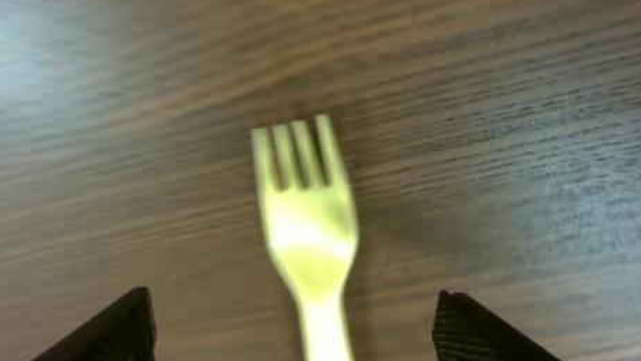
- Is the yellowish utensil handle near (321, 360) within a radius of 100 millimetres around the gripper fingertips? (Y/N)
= Y
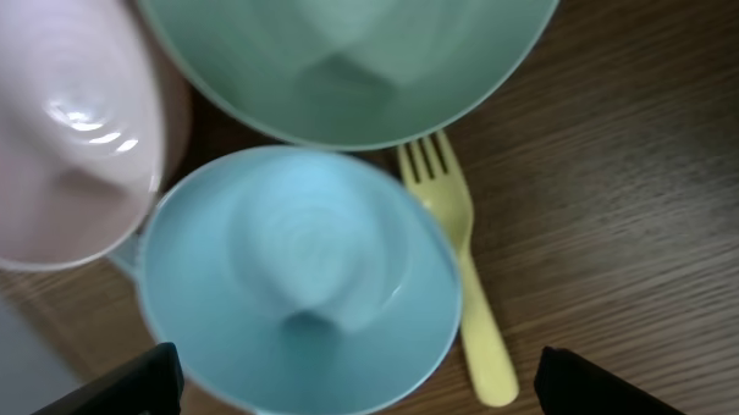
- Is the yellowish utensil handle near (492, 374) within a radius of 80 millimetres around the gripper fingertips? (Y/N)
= N
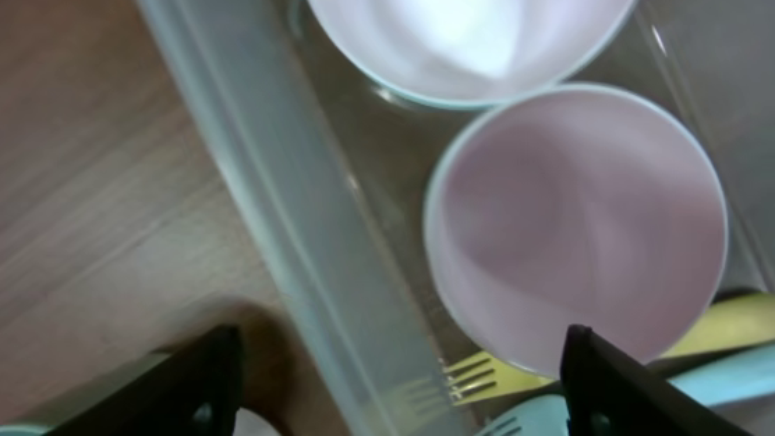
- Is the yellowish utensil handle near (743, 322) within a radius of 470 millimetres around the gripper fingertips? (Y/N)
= Y
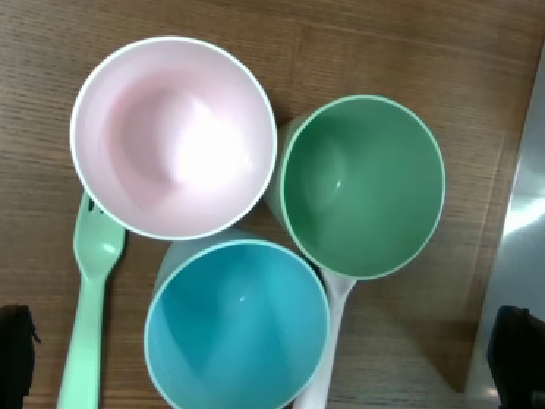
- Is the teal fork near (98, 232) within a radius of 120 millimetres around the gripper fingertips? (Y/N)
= N
